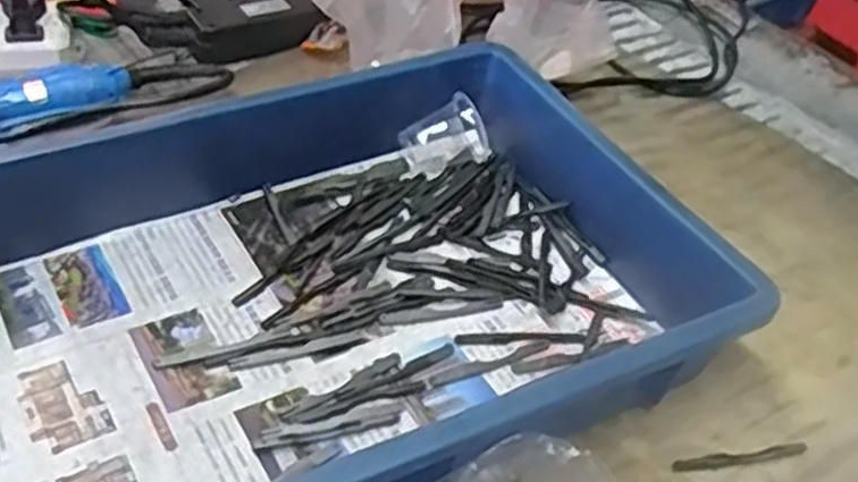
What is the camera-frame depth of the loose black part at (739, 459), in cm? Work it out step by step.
Opposite edges: (670, 468), (806, 449)
Real size across the line of sight ~ 7.7 cm
Apparent size = sqrt((806 - 670)**2 + (468 - 449)**2) = 137 px
Focal length ~ 900 px
Distance from the camera = focal length * real size / apparent size = 900 * 7.7 / 137 = 50.6 cm
